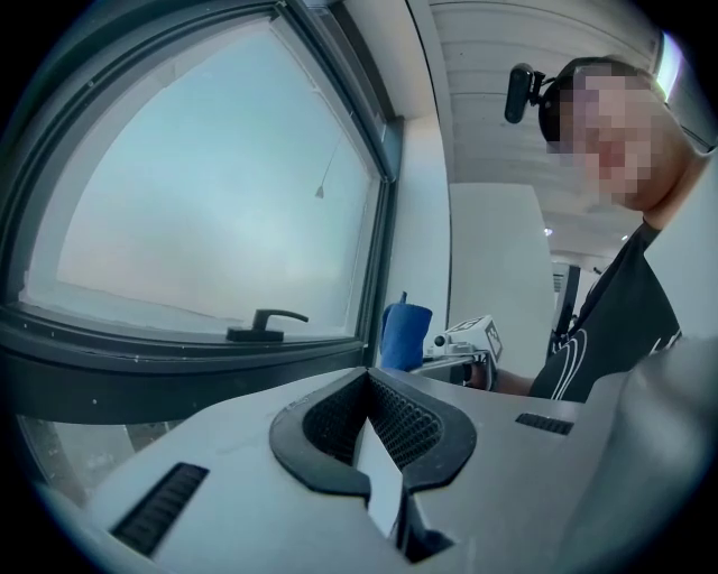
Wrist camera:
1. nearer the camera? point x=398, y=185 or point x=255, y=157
point x=255, y=157
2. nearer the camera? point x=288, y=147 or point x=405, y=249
point x=288, y=147
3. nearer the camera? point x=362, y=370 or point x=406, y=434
point x=406, y=434
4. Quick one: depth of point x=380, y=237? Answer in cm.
~72.7 cm
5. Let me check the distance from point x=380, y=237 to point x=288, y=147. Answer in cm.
~50.2 cm
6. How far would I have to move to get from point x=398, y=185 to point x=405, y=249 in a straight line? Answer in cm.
~41.8 cm
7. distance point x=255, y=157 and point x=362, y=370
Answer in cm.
~38.1 cm
